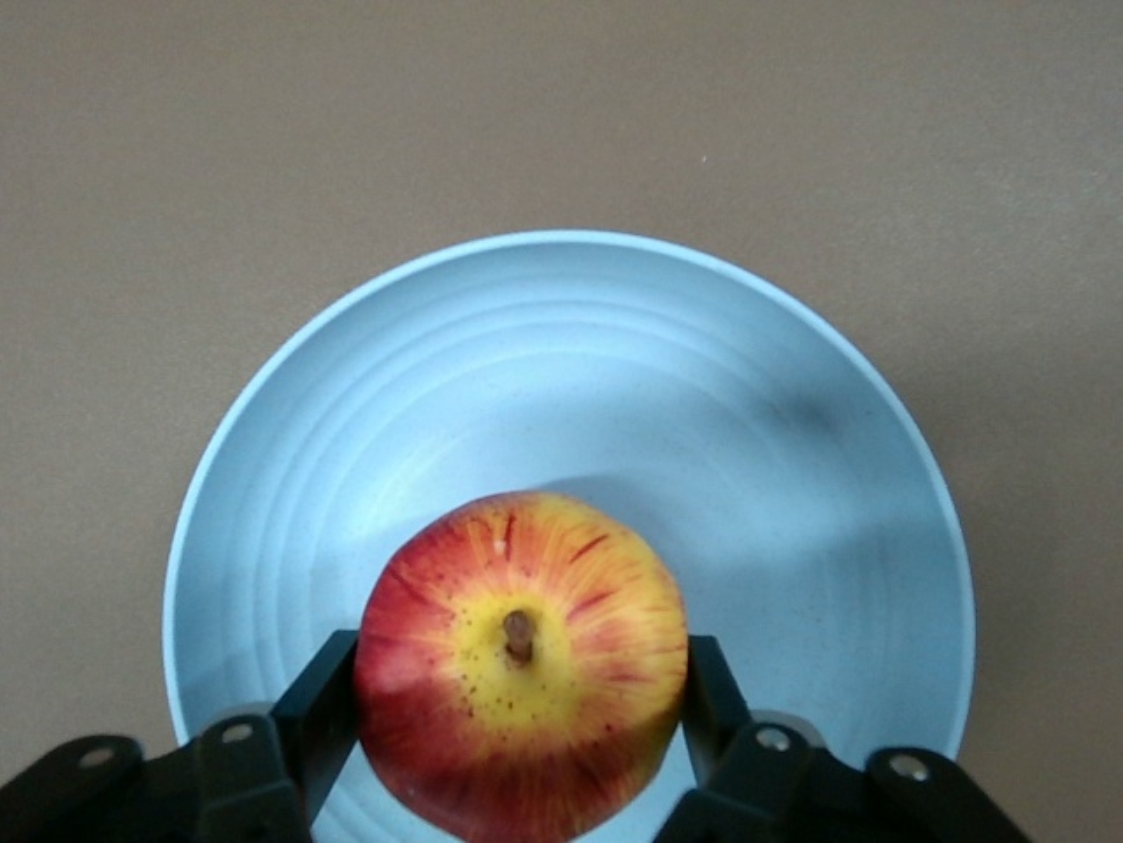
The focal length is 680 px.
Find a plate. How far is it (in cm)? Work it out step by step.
Location: (625, 373)
Opposite edges: (193, 479), (951, 506)
Span in pixels = sqrt((951 - 193)^2 + (506 - 479)^2) = 758 px
True span ≈ 18.3 cm
Depth = focal length * true span / span in pixels = 680 * 18.3 / 758 = 16.4 cm
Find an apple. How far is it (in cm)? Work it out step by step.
Location: (520, 657)
Opposite edges: (355, 667), (685, 667)
Span in pixels = 685 - 355 = 330 px
True span ≈ 6.5 cm
Depth = focal length * true span / span in pixels = 680 * 6.5 / 330 = 13.4 cm
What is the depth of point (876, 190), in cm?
18.9
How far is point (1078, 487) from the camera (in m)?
0.189
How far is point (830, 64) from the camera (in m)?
0.188
